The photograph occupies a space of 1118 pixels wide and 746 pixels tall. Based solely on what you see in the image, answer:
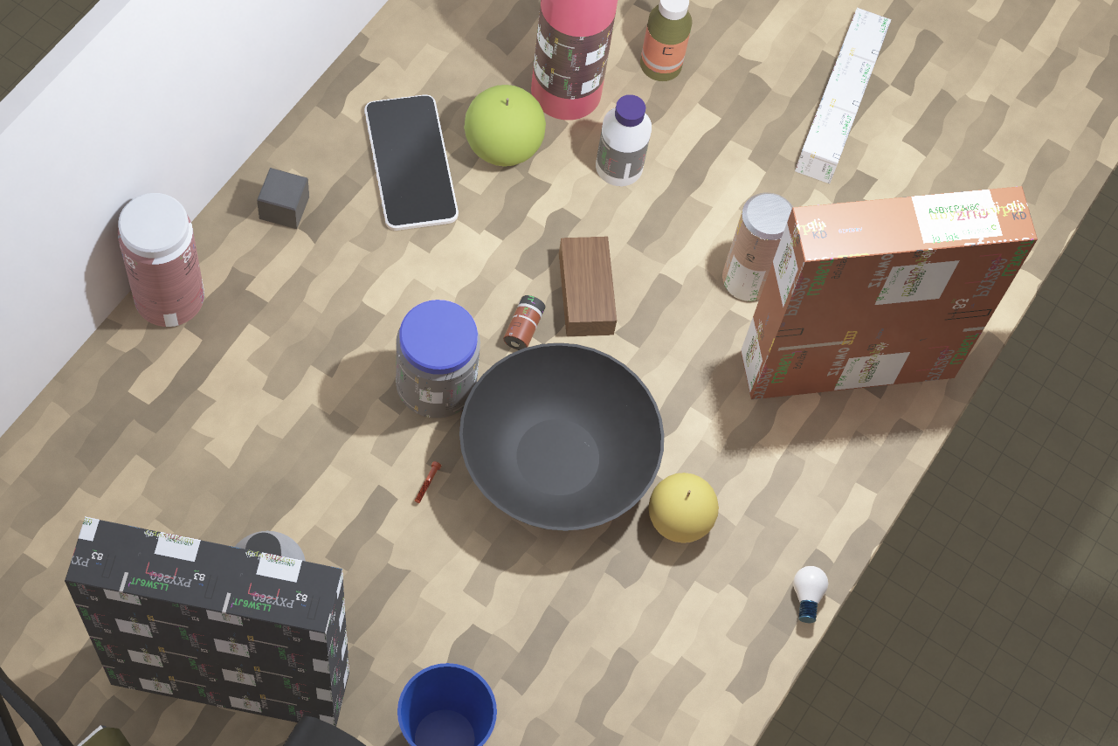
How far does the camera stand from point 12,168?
1.591 m

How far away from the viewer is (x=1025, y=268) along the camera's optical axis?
202.5 cm

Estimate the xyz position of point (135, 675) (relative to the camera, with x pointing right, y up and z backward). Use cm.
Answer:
(-37.4, -26.8, -171.4)

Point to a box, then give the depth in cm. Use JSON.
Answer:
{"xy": [843, 96], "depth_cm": 204.9}

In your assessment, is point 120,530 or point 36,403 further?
point 36,403

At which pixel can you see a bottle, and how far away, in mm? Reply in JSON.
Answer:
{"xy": [665, 40], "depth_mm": 2026}

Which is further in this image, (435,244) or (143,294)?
(435,244)

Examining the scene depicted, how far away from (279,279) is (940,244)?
2.183 ft

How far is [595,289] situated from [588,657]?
37.3cm

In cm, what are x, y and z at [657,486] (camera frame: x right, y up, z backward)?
(9.3, -10.8, -183.7)

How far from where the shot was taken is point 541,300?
1.937 meters

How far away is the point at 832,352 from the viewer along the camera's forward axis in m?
1.859

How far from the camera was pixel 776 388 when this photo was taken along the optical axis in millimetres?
1916

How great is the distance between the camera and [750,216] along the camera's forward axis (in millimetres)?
1870

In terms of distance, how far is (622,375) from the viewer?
188.0 centimetres

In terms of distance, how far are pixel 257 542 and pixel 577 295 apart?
0.446m

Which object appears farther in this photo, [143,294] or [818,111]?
[818,111]

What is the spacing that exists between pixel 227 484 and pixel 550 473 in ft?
1.016

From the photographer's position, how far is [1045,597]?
2711 millimetres
